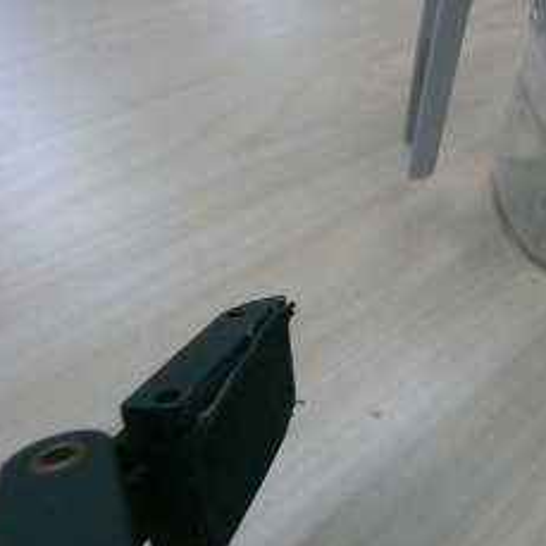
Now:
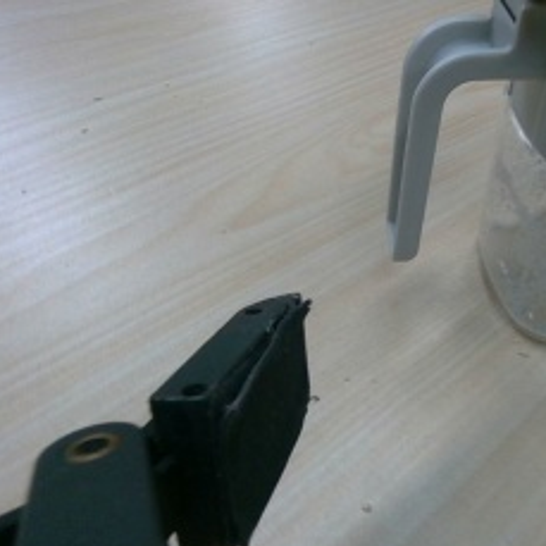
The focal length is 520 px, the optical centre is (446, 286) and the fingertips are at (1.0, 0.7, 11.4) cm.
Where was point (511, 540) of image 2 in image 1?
[518, 449]
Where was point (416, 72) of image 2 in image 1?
out of view
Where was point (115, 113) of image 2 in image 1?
[124, 32]
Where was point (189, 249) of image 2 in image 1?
[201, 165]
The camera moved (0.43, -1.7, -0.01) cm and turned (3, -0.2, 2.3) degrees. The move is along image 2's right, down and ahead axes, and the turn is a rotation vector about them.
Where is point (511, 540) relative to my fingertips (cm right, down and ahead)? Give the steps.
Same point in image 1: (518, 449)
Lens distortion: small
Without the rotation = (518, 449) rotated by (-3, 0.2, -2.3) degrees = (528, 476)
Parallax in y = 476 - 540 = -64 px
Pixels from centre = 476 - 286 = 190 px
Depth = (focal length * move down - pixels from centre * move ahead) / parallax = (520 * (-1.7) - 190 * (-0.01)) / (-64) = (-884 - (-1.9)) / (-64) = -882.1 / (-64) = 13.8 cm
Right of the camera = (x - centre x) * depth / focal length = (511 - 446) * 13.8 / 520 = 1.7 cm
Down from the camera = (y - centre y) * depth / focal length = (540 - 286) * 13.8 / 520 = 6.7 cm
From the fingertips = (right, down, depth) - fingertips = (1.7, 6.7, 13.8) - (1.0, 0.7, 11.4) = (0.7, 6.0, 2.4) cm
Would closing now pinch that exact spot? no
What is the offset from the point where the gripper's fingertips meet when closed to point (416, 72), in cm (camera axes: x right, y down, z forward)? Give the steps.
Same point in image 1: out of view, so can't triangulate
Depth ~ 14.1 cm
Right of the camera = (x - centre x) * depth / focal length = (416 - 446) * 14.1 / 520 = -0.8 cm
Down from the camera = (y - centre y) * depth / focal length = (72 - 286) * 14.1 / 520 = -5.8 cm
From the fingertips = (right, down, depth) - fingertips = (-0.8, -5.8, 14.1) - (1.0, 0.7, 11.4) = (-1.8, -6.5, 2.7) cm
Would closing now pinch that exact spot? no
